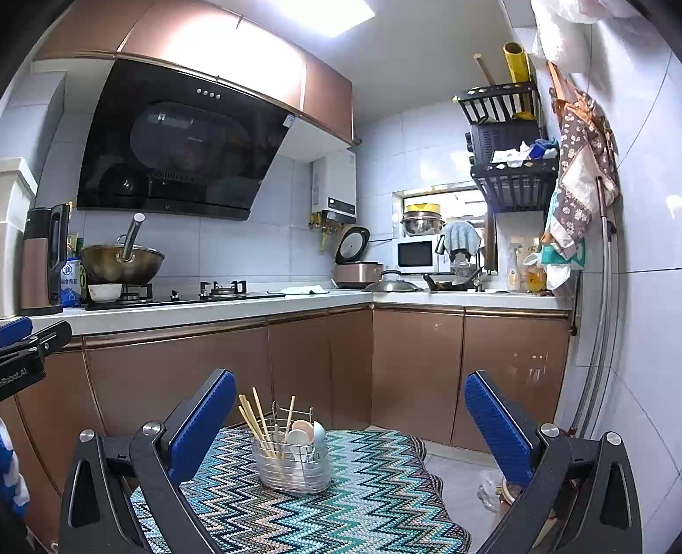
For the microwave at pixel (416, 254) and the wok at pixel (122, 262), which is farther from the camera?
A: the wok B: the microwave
B

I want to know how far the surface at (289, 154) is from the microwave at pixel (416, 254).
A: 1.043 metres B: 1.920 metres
A

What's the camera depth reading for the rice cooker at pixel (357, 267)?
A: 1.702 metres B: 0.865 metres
A

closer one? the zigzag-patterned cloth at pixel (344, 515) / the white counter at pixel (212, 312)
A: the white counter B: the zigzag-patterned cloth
B

